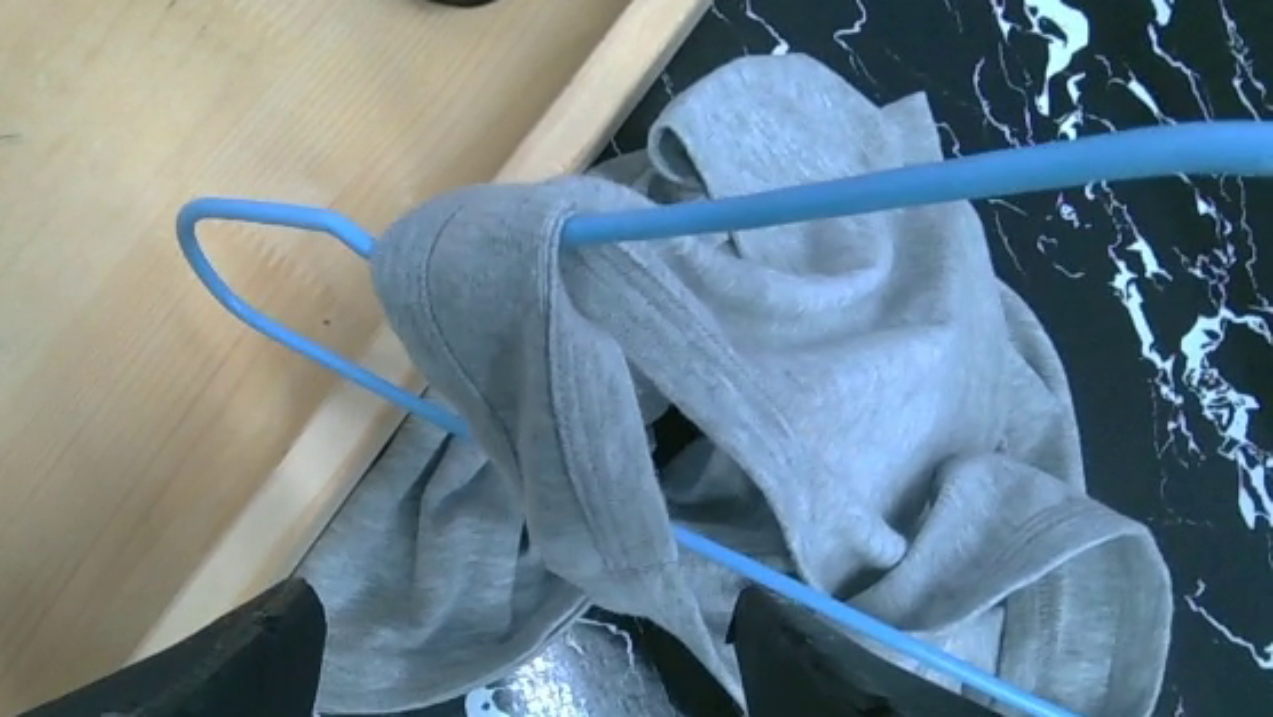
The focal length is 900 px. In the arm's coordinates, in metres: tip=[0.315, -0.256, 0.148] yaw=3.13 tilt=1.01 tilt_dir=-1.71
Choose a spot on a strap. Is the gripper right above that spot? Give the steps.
Strap: at (495, 331)
Spot straight below the gripper: (454, 603)
Offset right in the image: about -0.008 m (measured parallel to the ground, though from here the point appears right of the landing spot)
Offset up in the image: about 0.044 m
Image right, in the arm's axes = (cos(yaw), sin(yaw)) = (cos(3.13), sin(3.13)) = (-1.000, 0.012)
Image up, in the arm's axes = (-sin(yaw), cos(yaw)) = (-0.012, -1.000)
Move = offset right * image right + offset up * image up = -0.008 * (-1.000, 0.012) + 0.044 * (-0.012, -1.000) = (0.007, -0.044) m
Target = tip + move = (0.315, -0.256) + (0.007, -0.044) = (0.322, -0.300) m
Length of the move = sqrt(0.007^2 + (-0.044)^2) = 0.045 m
Lined up (within 0.02 m)? 0.045 >= 0.02, so no
